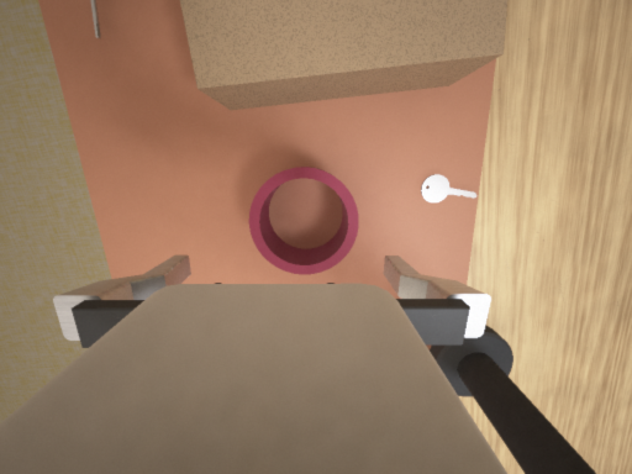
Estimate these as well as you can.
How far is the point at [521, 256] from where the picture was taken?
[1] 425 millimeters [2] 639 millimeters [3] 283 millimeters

3

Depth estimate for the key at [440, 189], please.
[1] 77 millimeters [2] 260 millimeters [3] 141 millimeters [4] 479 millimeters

2

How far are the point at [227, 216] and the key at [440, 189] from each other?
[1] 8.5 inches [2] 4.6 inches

1

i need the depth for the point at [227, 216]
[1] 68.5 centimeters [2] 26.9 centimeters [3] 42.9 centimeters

2

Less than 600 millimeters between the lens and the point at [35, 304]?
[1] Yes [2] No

2

